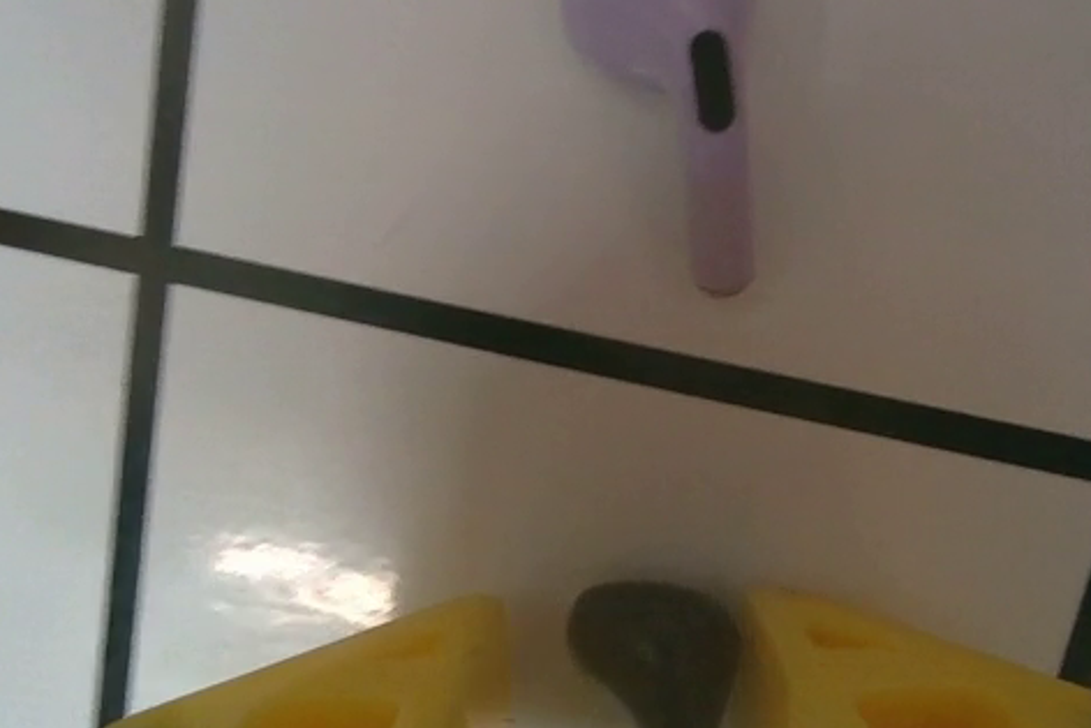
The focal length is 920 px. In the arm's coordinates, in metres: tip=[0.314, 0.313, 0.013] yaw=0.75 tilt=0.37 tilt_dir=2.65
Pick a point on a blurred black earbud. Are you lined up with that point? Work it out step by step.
Blurred black earbud: pixel (657, 664)
Where the gripper would land: (622, 640)
Offset right in the picture: about 0.004 m
Offset up in the picture: about -0.001 m
Picture right, in the arm's axes = (cos(yaw), sin(yaw)) = (cos(0.75), sin(0.75)) = (0.732, 0.682)
Picture up, in the arm's axes = (-sin(yaw), cos(yaw)) = (-0.682, 0.732)
Move = offset right * picture right + offset up * picture up = 0.004 * (0.732, 0.682) + (-0.001) * (-0.682, 0.732) = (0.004, 0.002) m
Goal = tip + move = (0.314, 0.313) + (0.004, 0.002) = (0.318, 0.315) m
Length of the move = sqrt(0.004^2 + 0.002^2) = 0.004 m
Lined up (within 0.02 m)? 0.004 < 0.02, so yes
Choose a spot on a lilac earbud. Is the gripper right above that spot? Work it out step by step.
Lilac earbud: pixel (673, 40)
Where the gripper would land: (622, 640)
Offset right in the picture: about 0.007 m
Offset up in the picture: about 0.058 m
Picture right, in the arm's axes = (cos(yaw), sin(yaw)) = (cos(0.75), sin(0.75)) = (0.732, 0.682)
Picture up, in the arm's axes = (-sin(yaw), cos(yaw)) = (-0.682, 0.732)
Move = offset right * picture right + offset up * picture up = 0.007 * (0.732, 0.682) + 0.058 * (-0.682, 0.732) = (-0.034, 0.047) m
Goal = tip + move = (0.314, 0.313) + (-0.034, 0.047) = (0.280, 0.360) m
Length of the move = sqrt((-0.034)^2 + 0.047^2) = 0.058 m
Lined up (within 0.02 m)? 0.058 >= 0.02, so no
